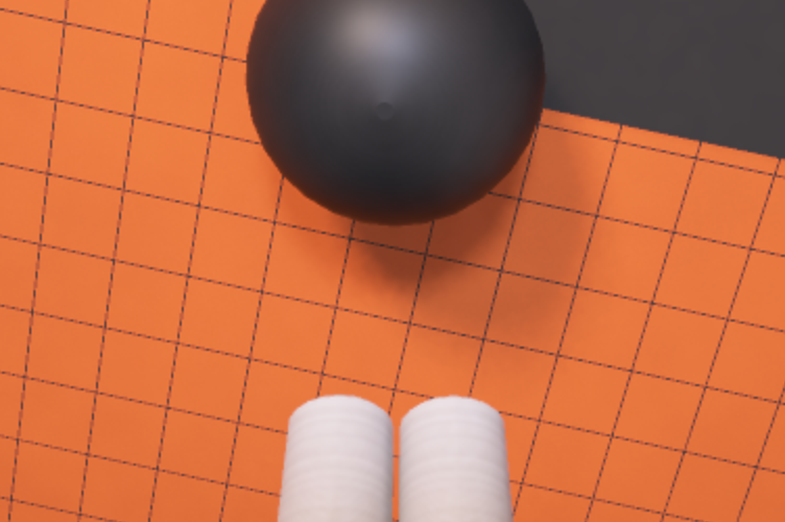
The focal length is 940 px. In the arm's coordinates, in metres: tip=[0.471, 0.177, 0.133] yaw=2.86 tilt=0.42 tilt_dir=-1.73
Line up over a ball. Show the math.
Ball: at (395, 76)
Spot straight below the gripper: (422, 197)
Error right in the picture ≈ -0.003 m
Error up in the picture ≈ 0.039 m
Picture right, in the arm's axes = (cos(yaw), sin(yaw)) = (cos(2.86), sin(2.86)) = (-0.961, 0.278)
Picture up, in the arm's axes = (-sin(yaw), cos(yaw)) = (-0.278, -0.961)
Move = error right × picture right + error up × picture up = -0.003 × (-0.961, 0.278) + 0.039 × (-0.278, -0.961) = (-0.008, -0.038) m
Goal = tip + move = (0.471, 0.177) + (-0.008, -0.038) = (0.463, 0.139) m
Length of the move = √((-0.008)² + (-0.038)²) = 0.039 m
Lined up before the move (within 0.02 m)? 0.039 ≥ 0.02, so no
